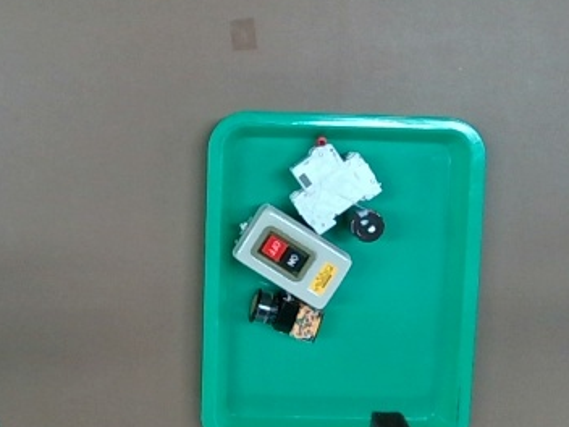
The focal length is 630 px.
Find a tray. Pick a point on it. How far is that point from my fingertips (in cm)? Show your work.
Where the fingertips would meet: at (189, 426), depth: about 16.4 cm
Tray: at (393, 351), depth: about 63.1 cm
Forward = object depth - fingertip depth = 63.1 - 16.4 = 46.7 cm
Right of the fingertips: about 17.7 cm
Down from the fingertips: about 10.1 cm
Straight-line distance = sqrt(forward^2 + right^2 + down^2) = sqrt(46.7^2 + 17.7^2 + 10.1^2) = 51.0 cm
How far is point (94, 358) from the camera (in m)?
0.63
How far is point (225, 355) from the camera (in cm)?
61.9
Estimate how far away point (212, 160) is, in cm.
58.4
